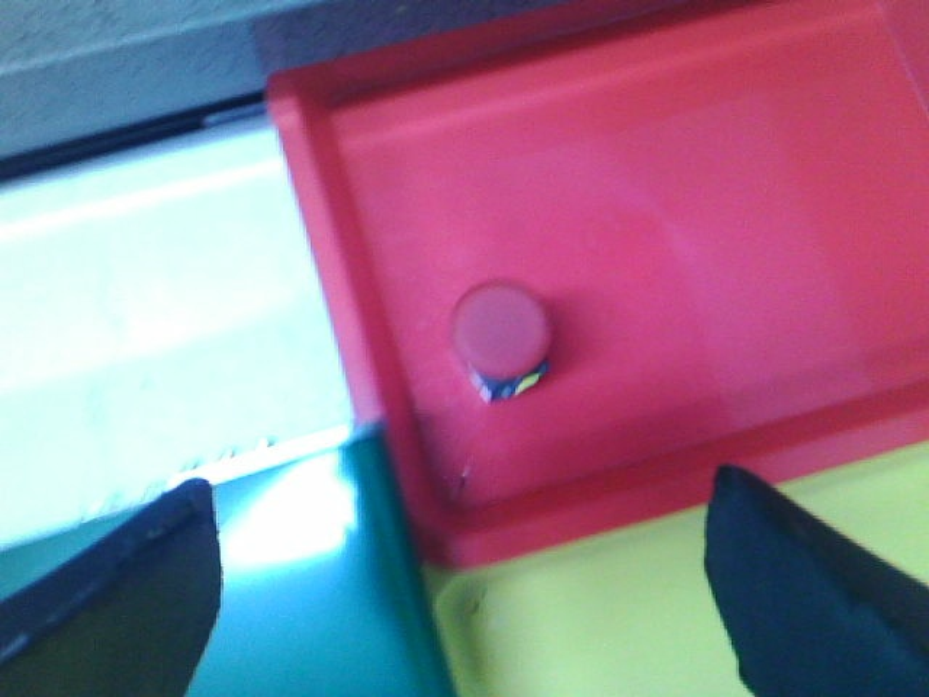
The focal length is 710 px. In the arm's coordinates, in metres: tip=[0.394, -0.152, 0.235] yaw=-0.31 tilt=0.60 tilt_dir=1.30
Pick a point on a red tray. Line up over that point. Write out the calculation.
Red tray: pixel (698, 174)
Going straight down, the gripper lands at: (490, 517)
Gap right in the picture ≈ 0.107 m
Gap up in the picture ≈ 0.159 m
Picture right, in the arm's axes = (cos(yaw), sin(yaw)) = (cos(-0.31), sin(-0.31)) = (0.952, -0.305)
Picture up, in the arm's axes = (-sin(yaw), cos(yaw)) = (0.305, 0.952)
Move = gap right × picture right + gap up × picture up = 0.107 × (0.952, -0.305) + 0.159 × (0.305, 0.952) = (0.150, 0.119) m
New position = tip + move = (0.394, -0.152) + (0.150, 0.119) = (0.544, -0.033) m
Length of the move = √(0.150² + 0.119²) = 0.191 m
Lined up before moving (within 0.02 m)? 0.191 ≥ 0.02, so no
